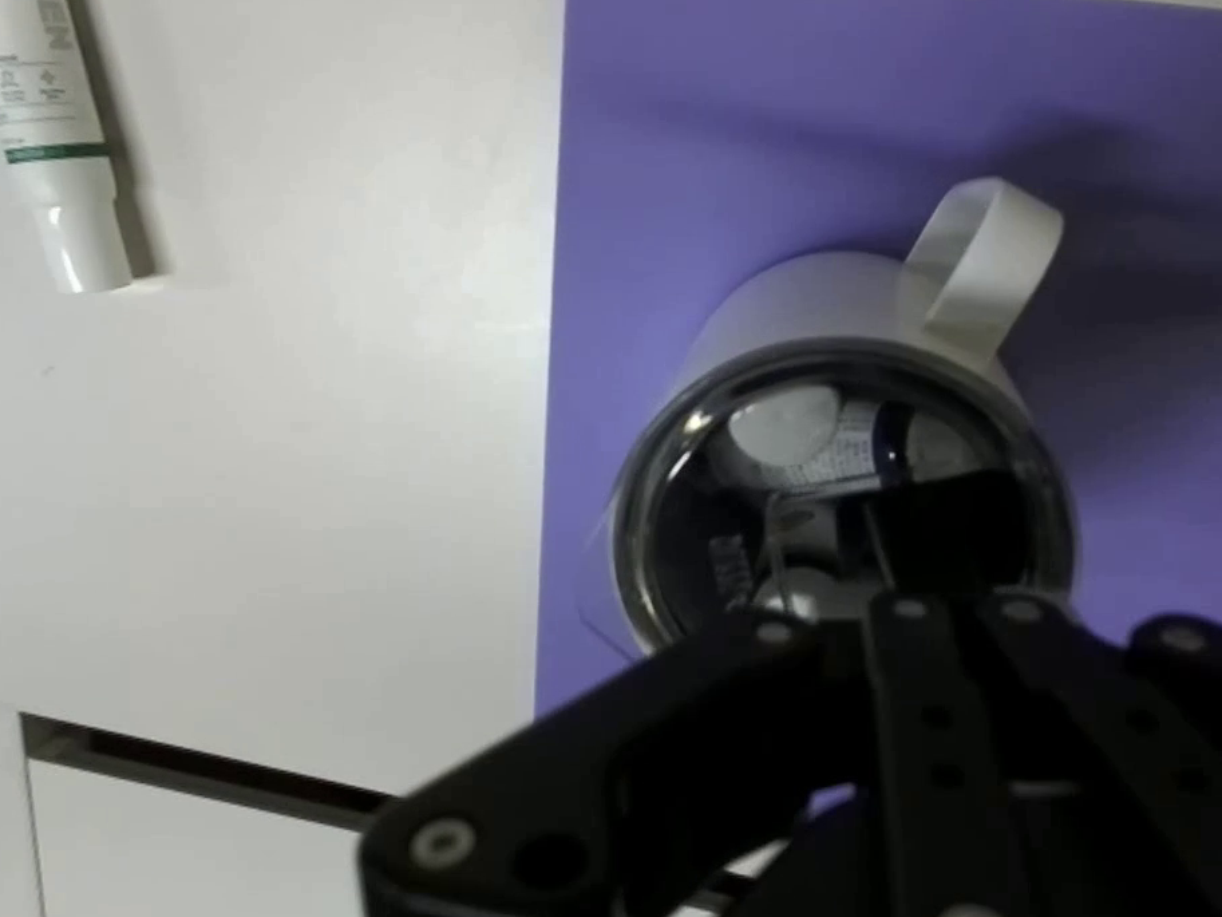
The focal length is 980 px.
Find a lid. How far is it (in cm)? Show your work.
Position in the image: (78, 228)
Opposite edges: (72, 204), (95, 291)
Size in the image = √((95 − 72)² + (291 − 204)²) = 90 px
True size ≈ 2.3 cm
Distance from the camera = focal length × true size / size in the image = 980 × 2.3 / 90 = 25.0 cm
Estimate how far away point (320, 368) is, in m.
0.285
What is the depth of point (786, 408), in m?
0.177
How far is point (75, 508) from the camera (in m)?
0.313
